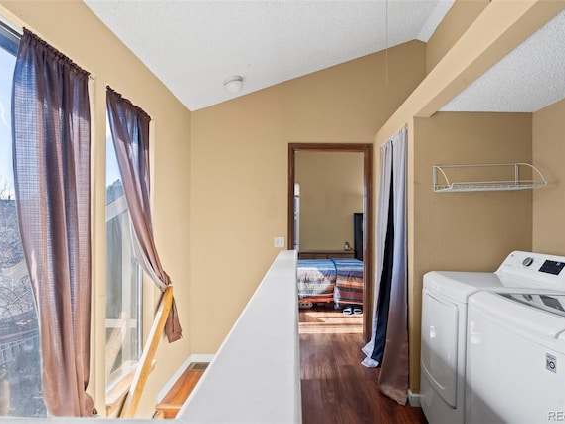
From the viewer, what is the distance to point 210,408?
1.26 ft

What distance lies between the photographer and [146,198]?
242cm

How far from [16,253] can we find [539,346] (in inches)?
82.4

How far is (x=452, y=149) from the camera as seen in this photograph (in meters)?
2.33

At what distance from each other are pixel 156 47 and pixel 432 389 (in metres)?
2.84

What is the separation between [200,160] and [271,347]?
3.20m

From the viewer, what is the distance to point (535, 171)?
7.42ft

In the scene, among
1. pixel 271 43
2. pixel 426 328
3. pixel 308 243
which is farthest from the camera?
pixel 308 243

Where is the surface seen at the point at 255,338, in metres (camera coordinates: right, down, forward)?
(-0.05, 0.22, 0.59)

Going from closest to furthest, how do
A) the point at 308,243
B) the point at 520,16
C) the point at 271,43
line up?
the point at 520,16
the point at 271,43
the point at 308,243

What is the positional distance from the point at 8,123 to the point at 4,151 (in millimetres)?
120

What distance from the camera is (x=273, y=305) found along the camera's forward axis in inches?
32.2

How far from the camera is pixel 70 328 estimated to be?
1526 mm

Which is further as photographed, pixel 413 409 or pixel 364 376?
pixel 364 376

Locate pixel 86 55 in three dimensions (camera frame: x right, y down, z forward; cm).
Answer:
(-103, -82, 179)

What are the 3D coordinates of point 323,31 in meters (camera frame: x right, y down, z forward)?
(0.34, -1.46, 2.69)

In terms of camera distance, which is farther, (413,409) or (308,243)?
(308,243)

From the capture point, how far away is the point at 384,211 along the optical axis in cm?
302

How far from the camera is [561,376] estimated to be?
107 centimetres

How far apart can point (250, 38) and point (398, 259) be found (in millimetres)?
1984

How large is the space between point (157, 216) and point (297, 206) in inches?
174

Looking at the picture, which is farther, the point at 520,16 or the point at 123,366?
the point at 123,366

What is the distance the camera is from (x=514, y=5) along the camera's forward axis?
1.19 m
